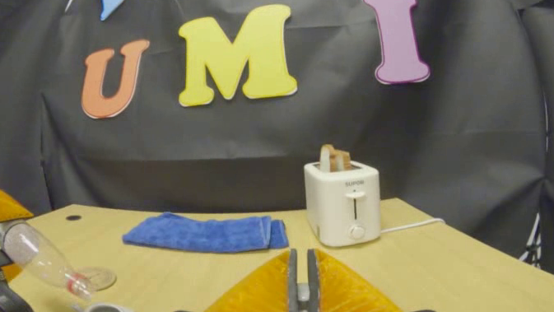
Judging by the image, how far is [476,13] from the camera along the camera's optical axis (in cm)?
55.2

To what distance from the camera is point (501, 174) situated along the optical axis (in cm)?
59.6

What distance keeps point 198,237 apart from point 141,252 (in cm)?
14.1

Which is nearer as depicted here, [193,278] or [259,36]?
[193,278]

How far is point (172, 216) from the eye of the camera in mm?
742

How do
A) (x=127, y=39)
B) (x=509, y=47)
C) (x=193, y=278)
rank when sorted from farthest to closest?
1. (x=127, y=39)
2. (x=509, y=47)
3. (x=193, y=278)

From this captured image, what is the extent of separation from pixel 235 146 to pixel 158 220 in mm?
322

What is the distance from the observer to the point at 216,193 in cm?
81.6

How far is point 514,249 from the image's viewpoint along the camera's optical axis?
591 mm

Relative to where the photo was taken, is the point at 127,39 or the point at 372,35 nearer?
the point at 372,35

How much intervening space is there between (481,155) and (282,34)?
0.703 metres

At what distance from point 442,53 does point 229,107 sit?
0.646 metres

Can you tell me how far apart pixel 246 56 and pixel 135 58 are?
419mm

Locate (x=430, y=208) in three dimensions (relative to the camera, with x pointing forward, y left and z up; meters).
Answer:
(0.684, -0.444, -0.175)

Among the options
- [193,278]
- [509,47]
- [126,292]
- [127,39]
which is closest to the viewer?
[126,292]

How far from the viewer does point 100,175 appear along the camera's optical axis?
872 mm

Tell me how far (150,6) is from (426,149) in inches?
43.04

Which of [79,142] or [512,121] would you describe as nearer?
[512,121]

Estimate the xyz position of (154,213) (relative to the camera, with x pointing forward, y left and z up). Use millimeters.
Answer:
(847, 424, -222)

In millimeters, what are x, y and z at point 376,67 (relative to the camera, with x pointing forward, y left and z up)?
(668, -268, 276)

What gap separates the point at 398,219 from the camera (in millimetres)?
621

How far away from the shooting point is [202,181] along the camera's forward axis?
2.668 feet

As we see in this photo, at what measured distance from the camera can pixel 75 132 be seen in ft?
2.816
